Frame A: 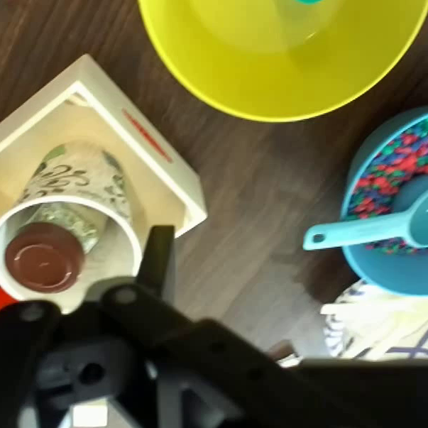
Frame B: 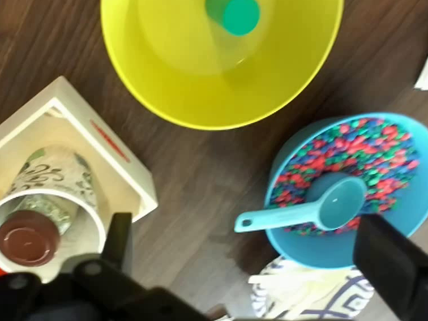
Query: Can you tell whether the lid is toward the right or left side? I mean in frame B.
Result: Left
